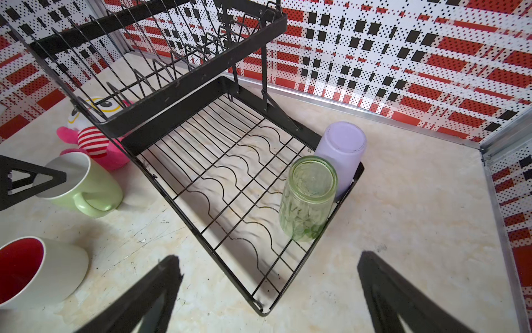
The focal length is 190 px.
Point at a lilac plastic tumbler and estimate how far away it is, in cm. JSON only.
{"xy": [342, 142], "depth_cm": 27.4}
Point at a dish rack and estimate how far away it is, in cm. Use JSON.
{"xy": [211, 140], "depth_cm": 45.2}
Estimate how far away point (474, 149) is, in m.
0.454
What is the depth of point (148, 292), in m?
0.073
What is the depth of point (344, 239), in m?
0.349
